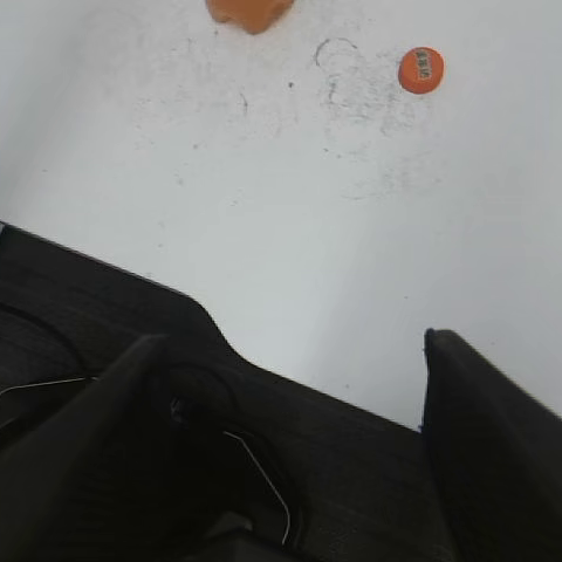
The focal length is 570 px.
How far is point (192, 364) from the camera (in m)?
1.11
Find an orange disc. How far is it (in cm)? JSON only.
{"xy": [422, 67], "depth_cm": 38.0}
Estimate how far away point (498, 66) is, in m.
0.39
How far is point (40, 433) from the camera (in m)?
0.08
